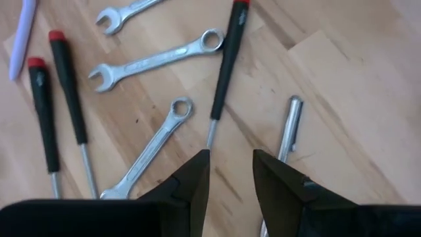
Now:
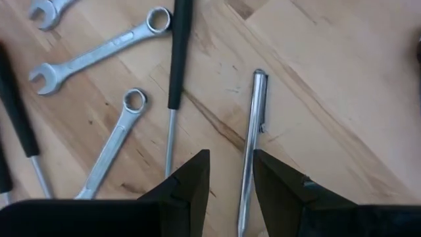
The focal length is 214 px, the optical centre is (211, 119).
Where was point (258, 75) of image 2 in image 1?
[294, 100]
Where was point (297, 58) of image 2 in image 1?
[329, 90]
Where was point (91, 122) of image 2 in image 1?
[137, 121]
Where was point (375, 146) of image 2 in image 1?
[392, 177]
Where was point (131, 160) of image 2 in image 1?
[169, 160]
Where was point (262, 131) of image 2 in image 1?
[292, 151]
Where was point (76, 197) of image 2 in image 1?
[115, 186]
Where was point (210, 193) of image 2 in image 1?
[238, 199]
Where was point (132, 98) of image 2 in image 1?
[178, 105]
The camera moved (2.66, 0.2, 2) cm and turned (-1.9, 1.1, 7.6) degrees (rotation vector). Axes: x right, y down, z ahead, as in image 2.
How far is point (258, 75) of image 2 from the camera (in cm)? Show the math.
In image 1: (294, 100)
Lens distortion: small
Corrected for the turn = (294, 100) rotated by (1.9, -1.1, -7.6) degrees = (286, 82)
Disparity in x = 286 − 258 = 28 px
Pixels from centre = 286 − 211 = 75 px
Depth = (focal length × move right − pixels from centre × move ahead) / disparity = (214 × 2.66 − 75 × 2) / 28 = (569.24 − 150) / 28 = 419.24 / 28 = 15.0 cm
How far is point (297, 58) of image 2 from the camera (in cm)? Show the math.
In image 1: (329, 90)
Lens distortion: small
Corrected for the turn = (329, 90) rotated by (1.9, -1.1, -7.6) degrees = (319, 68)
Disparity in x = 319 − 297 = 22 px
Pixels from centre = 319 − 211 = 108 px
Depth = (focal length × move right − pixels from centre × move ahead) / disparity = (214 × 2.66 − 108 × 2) / 22 = (569.24 − 216) / 22 = 353.24 / 22 = 16.1 cm
